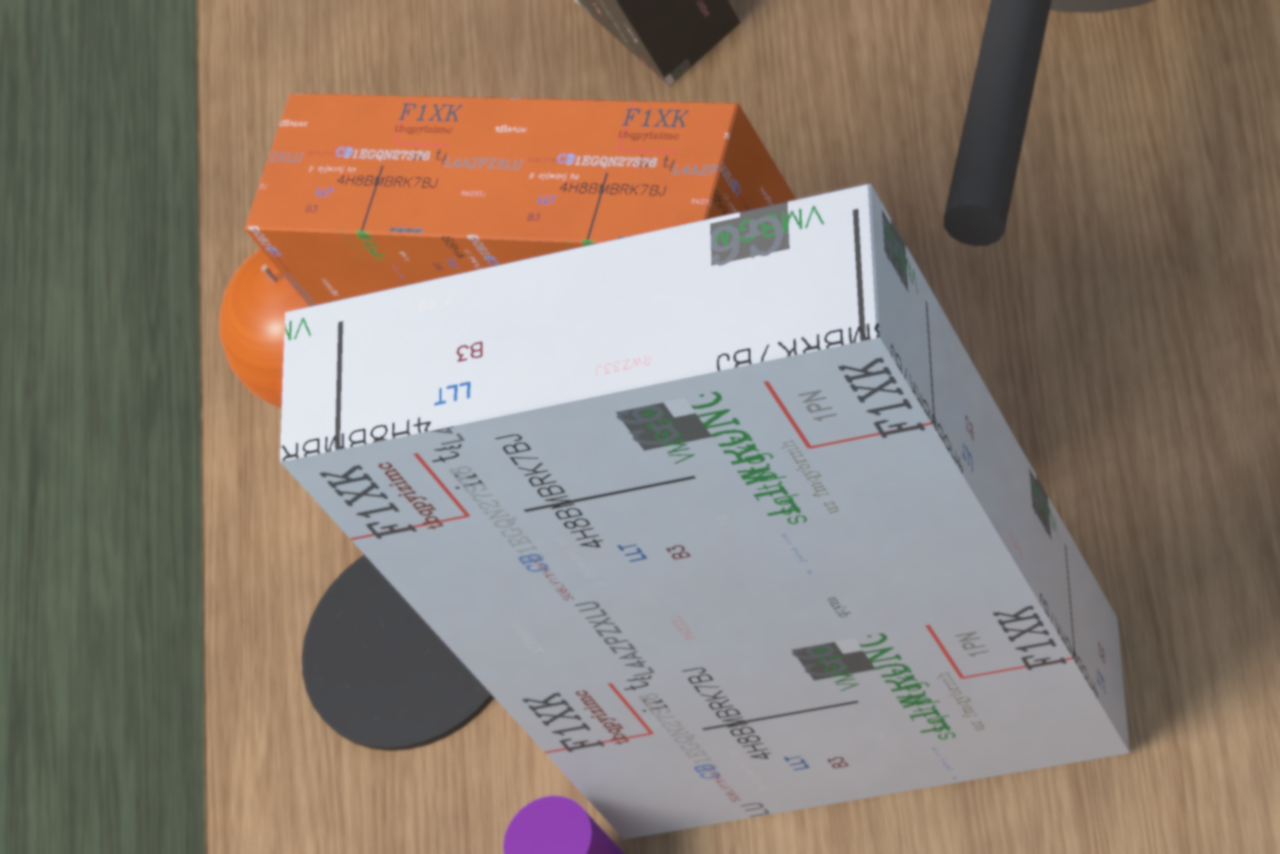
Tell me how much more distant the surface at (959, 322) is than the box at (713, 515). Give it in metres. approximately 0.27 m
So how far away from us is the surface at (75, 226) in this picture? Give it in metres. approximately 2.39 m
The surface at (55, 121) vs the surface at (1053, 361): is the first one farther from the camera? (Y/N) Y
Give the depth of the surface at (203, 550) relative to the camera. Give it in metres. approximately 1.53 m
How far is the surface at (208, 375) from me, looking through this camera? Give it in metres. approximately 1.57 m
